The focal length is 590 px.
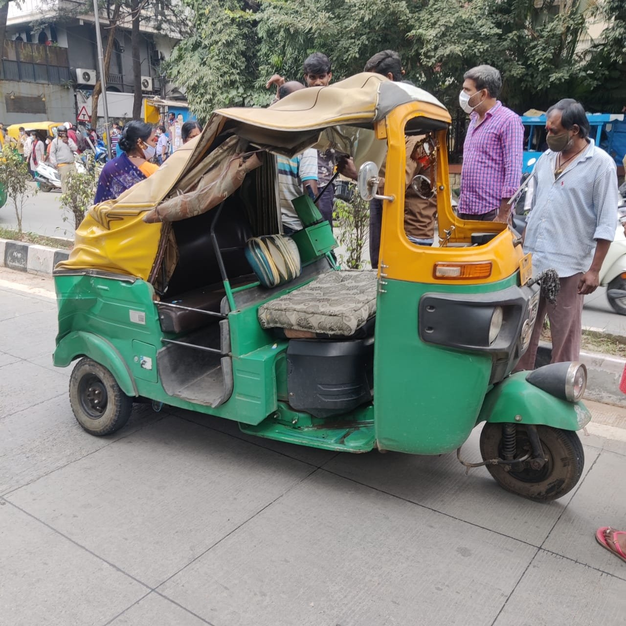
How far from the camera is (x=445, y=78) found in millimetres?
12422

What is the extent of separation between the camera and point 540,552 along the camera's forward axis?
8.38 ft

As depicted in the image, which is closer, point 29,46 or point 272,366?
point 272,366

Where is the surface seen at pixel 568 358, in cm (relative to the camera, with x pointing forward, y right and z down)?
(377, 164, 29)

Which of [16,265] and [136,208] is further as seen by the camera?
[16,265]

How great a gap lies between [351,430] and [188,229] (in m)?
1.60

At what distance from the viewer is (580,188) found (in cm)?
342

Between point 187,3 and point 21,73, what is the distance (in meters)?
17.9

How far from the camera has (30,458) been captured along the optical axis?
3.38m

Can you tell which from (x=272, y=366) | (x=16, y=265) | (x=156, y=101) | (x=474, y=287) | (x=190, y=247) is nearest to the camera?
(x=474, y=287)

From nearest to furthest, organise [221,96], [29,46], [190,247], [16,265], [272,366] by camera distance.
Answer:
[272,366], [190,247], [16,265], [221,96], [29,46]

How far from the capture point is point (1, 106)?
2845cm

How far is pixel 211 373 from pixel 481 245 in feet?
5.77

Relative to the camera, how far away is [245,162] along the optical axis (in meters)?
2.87

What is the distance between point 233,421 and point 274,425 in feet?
2.30

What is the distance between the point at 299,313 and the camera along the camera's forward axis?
118 inches

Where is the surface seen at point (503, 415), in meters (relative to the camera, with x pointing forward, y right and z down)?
(2.76, 0.90, 0.48)

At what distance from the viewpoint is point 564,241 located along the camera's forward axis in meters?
3.54

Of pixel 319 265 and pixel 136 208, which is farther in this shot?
pixel 319 265

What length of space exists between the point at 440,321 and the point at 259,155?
130 centimetres

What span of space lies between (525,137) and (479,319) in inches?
497

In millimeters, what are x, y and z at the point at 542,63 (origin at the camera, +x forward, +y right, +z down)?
(12062, 4732, -5135)

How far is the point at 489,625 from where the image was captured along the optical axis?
216cm
